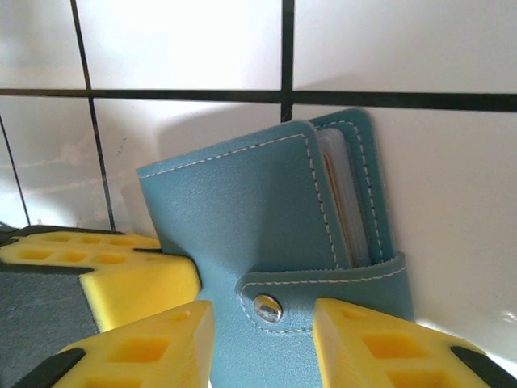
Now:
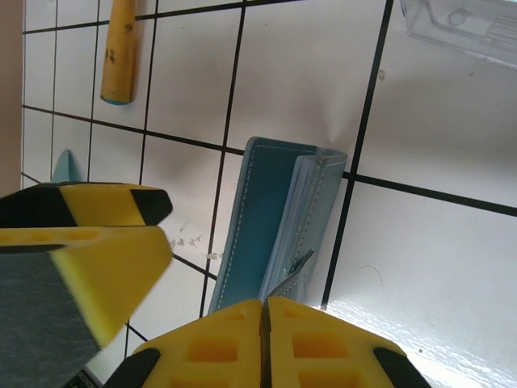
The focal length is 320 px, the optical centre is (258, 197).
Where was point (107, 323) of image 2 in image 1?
moved
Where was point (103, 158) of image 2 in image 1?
out of view
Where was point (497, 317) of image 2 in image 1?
out of view
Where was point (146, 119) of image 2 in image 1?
out of view
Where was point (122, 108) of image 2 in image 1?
out of view
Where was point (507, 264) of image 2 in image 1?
out of view
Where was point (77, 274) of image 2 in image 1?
moved
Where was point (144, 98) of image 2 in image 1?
out of view
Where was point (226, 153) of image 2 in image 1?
[94, 100]
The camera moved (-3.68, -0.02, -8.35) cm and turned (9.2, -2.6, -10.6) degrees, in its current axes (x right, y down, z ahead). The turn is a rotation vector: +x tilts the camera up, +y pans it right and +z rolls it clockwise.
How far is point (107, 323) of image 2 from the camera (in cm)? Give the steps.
Match in image 1: it moved, so can't triangulate
Estimated depth: about 9.9 cm
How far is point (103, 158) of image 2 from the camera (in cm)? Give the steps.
Match in image 1: out of view, so can't triangulate
Estimated depth: about 33.8 cm
